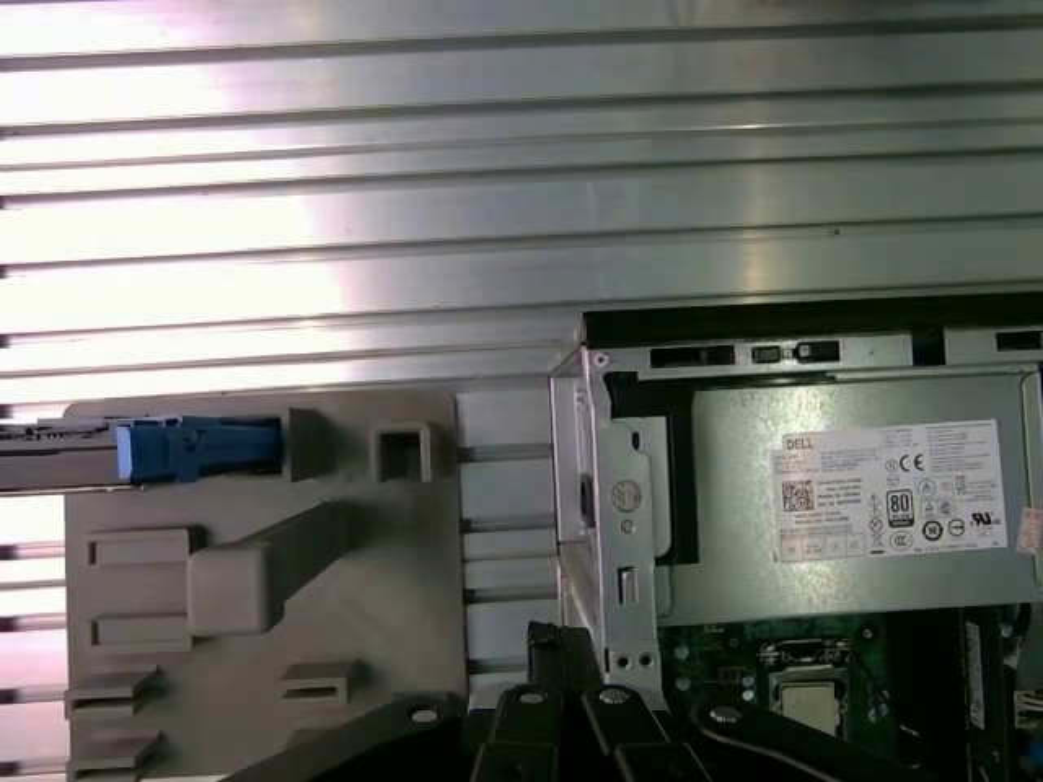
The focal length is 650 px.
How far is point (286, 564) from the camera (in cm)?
24.8
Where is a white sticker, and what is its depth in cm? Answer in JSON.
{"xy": [900, 489], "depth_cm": 21.0}
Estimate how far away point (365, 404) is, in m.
0.36
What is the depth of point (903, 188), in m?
0.38
